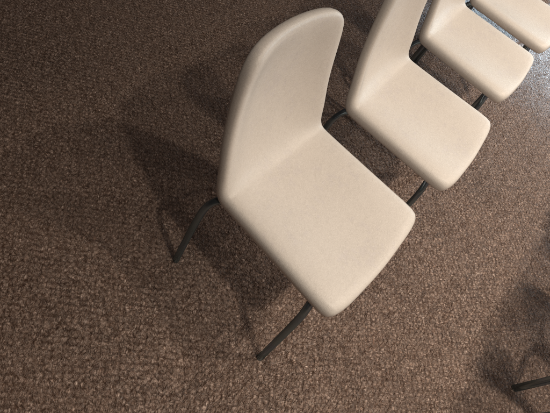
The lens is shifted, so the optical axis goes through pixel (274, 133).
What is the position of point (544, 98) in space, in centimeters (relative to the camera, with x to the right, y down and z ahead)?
(163, -21, 284)

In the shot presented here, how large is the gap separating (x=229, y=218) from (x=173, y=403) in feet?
2.02

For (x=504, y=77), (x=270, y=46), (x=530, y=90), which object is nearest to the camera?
(x=270, y=46)

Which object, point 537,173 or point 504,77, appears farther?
point 537,173

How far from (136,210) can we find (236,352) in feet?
1.90

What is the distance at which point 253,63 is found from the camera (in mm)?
987

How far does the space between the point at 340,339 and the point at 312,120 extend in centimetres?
76

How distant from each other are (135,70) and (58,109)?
1.19 feet

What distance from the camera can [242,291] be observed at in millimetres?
1586

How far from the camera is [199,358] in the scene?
4.68ft

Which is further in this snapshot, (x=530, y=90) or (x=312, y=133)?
(x=530, y=90)

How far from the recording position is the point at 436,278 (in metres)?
1.85

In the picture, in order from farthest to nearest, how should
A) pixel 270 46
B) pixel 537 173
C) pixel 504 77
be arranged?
pixel 537 173 → pixel 504 77 → pixel 270 46

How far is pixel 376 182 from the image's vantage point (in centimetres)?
142

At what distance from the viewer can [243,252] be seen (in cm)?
167

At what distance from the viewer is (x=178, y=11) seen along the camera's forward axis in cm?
231

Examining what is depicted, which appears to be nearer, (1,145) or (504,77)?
(1,145)

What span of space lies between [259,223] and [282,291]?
52 cm

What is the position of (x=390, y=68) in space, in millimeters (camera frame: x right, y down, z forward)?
(434, -245, 1771)

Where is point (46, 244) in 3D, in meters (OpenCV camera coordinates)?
(-0.72, 0.35, 1.49)

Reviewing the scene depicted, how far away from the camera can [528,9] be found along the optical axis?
2449 millimetres

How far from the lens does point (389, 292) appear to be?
1.75m

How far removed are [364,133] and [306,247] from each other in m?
1.07
